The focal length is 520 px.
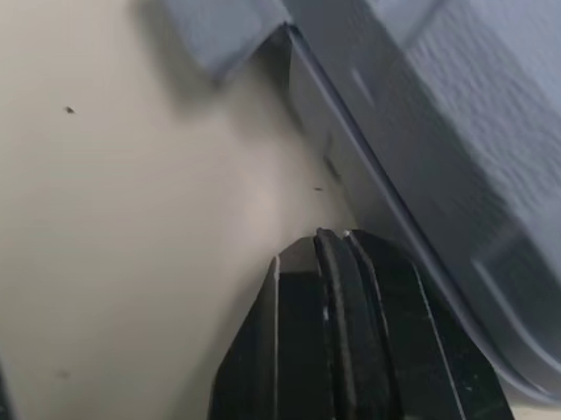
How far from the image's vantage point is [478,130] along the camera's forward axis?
63mm

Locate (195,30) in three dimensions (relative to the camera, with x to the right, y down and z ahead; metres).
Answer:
(-0.015, -0.032, 0.093)

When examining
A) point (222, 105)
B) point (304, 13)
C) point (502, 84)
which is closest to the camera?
point (502, 84)

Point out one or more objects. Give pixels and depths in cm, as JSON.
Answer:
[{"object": "latch", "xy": [204, 4], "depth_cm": 9.5}]

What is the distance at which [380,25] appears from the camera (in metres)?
0.068

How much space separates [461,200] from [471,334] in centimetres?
1.9

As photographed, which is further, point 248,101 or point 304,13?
point 248,101

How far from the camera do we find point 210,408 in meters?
0.062

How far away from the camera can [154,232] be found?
10.1cm

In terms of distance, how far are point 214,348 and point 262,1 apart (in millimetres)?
64

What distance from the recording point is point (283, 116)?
111mm

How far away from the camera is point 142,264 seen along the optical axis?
0.098 m

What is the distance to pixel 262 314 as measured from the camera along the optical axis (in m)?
0.071

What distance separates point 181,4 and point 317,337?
0.215ft

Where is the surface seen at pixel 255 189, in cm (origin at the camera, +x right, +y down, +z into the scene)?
(-0.5, -0.4, 10.5)

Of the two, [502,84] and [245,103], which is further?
[245,103]

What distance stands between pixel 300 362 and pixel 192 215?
48 millimetres

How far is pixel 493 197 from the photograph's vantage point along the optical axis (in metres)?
0.062
